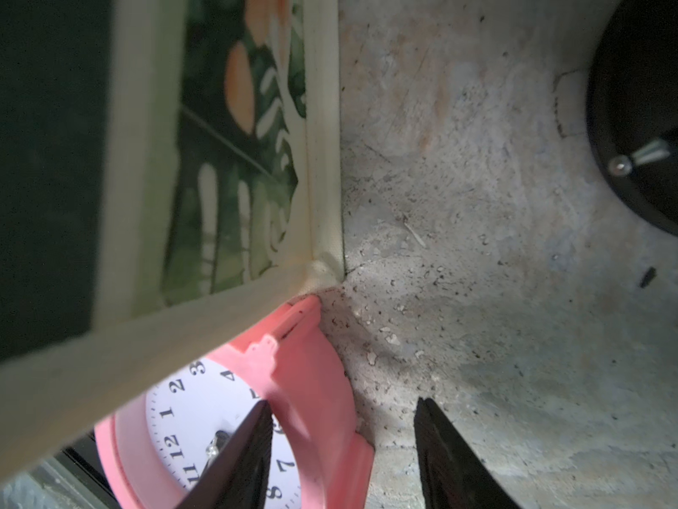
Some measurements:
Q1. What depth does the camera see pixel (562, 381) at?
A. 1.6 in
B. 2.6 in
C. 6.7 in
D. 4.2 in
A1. D.

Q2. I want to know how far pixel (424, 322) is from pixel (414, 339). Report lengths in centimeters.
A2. 0.8 cm

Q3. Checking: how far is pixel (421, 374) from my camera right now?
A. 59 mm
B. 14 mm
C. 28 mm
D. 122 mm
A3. D.

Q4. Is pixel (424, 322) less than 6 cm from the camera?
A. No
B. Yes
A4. A.

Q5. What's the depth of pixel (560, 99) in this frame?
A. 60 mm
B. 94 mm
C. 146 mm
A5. B.

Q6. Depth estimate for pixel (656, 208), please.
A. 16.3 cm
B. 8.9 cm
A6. B.

